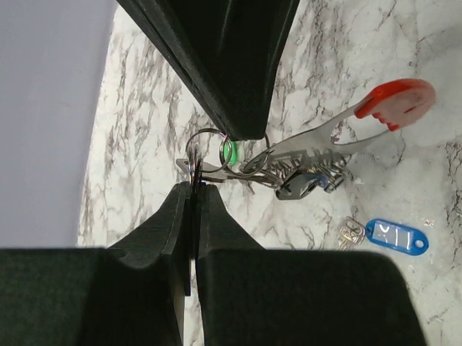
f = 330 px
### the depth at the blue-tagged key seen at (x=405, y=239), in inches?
Looks like 10.8 inches.

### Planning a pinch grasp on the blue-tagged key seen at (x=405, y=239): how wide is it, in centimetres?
Just about 2.2 centimetres.

